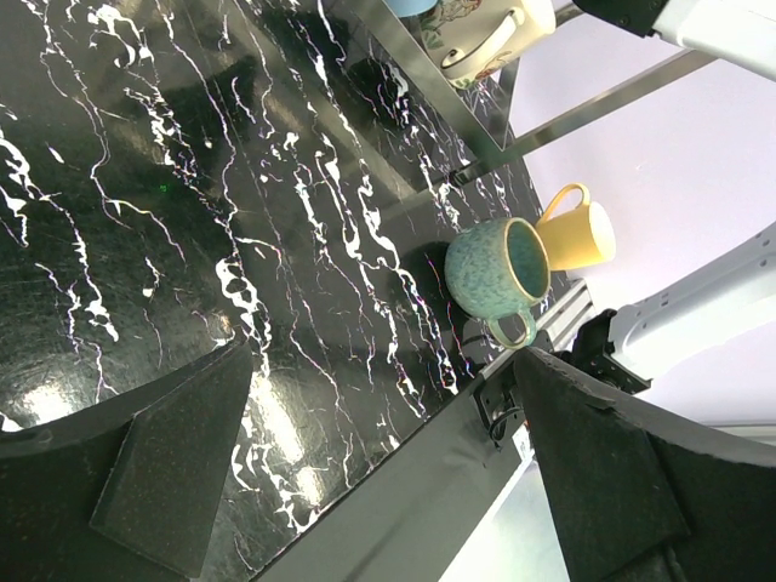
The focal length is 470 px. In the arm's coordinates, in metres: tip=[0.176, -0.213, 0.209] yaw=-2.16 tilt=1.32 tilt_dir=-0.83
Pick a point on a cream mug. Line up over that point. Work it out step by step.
Cream mug: pixel (473, 36)
Spot straight below the gripper: (152, 408)
Gap right in the picture ≈ 0.208 m
Gap up in the picture ≈ 0.385 m
Picture right, in the arm's axes = (cos(yaw), sin(yaw)) = (cos(-2.16), sin(-2.16)) = (-0.556, -0.831)
Picture up, in the arm's axes = (-sin(yaw), cos(yaw)) = (0.831, -0.556)
Move = gap right × picture right + gap up × picture up = 0.208 × (-0.556, -0.831) + 0.385 × (0.831, -0.556) = (0.204, -0.387) m
Target = tip + move = (0.176, -0.213) + (0.204, -0.387) = (0.380, -0.600) m
Length of the move = √(0.204² + (-0.387)²) = 0.437 m
Lined up before moving (within 0.02 m)? 0.437 ≥ 0.02, so no
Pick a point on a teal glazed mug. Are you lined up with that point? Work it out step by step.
Teal glazed mug: pixel (497, 266)
Spot straight below the gripper: (152, 408)
Gap right in the picture ≈ 0.275 m
Gap up in the picture ≈ 0.160 m
Picture right, in the arm's axes = (cos(yaw), sin(yaw)) = (cos(-2.16), sin(-2.16)) = (-0.556, -0.831)
Picture up, in the arm's axes = (-sin(yaw), cos(yaw)) = (0.831, -0.556)
Move = gap right × picture right + gap up × picture up = 0.275 × (-0.556, -0.831) + 0.160 × (0.831, -0.556) = (-0.020, -0.317) m
Target = tip + move = (0.176, -0.213) + (-0.020, -0.317) = (0.156, -0.530) m
Length of the move = √((-0.020)² + (-0.317)²) = 0.318 m
Lined up (within 0.02 m)? 0.318 ≥ 0.02, so no
